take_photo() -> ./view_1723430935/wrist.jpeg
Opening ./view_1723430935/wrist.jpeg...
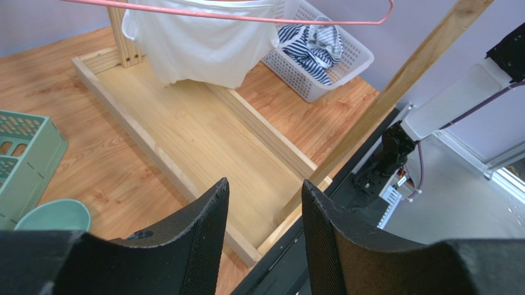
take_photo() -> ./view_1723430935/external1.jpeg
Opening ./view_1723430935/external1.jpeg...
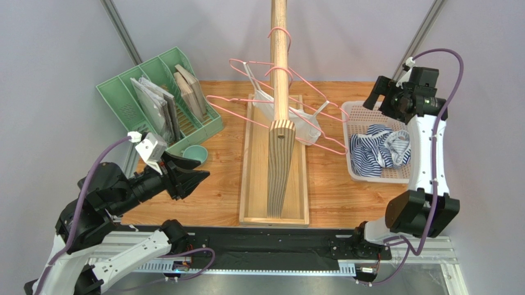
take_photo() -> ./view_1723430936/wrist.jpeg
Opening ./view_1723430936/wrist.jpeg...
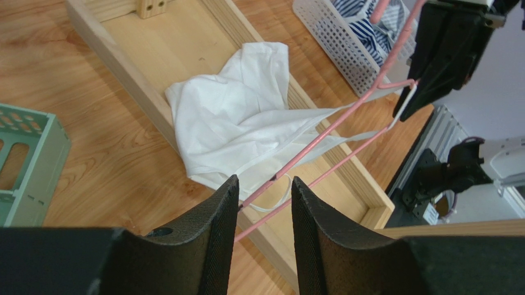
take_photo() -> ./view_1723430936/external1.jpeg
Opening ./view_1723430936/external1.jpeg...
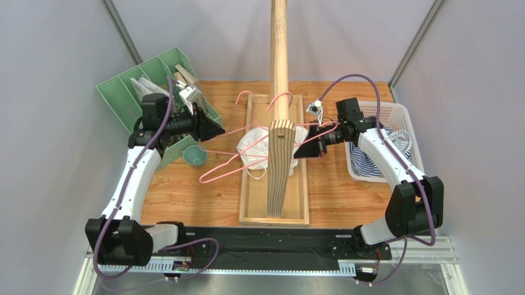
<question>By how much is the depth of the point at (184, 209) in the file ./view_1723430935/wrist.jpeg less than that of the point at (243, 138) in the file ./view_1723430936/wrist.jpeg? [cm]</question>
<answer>29.5 cm</answer>
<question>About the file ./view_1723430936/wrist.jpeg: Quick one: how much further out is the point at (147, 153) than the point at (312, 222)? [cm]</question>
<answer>29.6 cm</answer>
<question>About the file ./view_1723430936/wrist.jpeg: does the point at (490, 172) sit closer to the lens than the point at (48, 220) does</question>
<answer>no</answer>
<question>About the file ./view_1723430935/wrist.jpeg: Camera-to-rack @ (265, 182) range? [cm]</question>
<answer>57.5 cm</answer>
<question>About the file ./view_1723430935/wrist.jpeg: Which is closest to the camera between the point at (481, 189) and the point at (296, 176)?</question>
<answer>the point at (296, 176)</answer>
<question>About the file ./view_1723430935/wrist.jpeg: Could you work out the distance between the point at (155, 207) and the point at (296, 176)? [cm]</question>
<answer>29.8 cm</answer>
